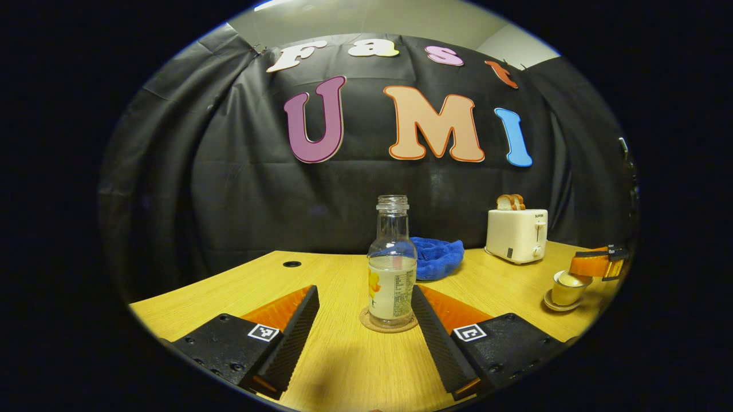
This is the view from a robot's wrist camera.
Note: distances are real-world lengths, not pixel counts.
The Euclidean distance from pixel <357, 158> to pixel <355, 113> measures 6.9 in.
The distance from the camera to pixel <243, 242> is 21.2 in.
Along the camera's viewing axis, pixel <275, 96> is 20.6 in out.
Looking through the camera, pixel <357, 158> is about 20.3 in away.
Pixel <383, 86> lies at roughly 19.7 in from the camera.
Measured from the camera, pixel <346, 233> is 21.9 in away.
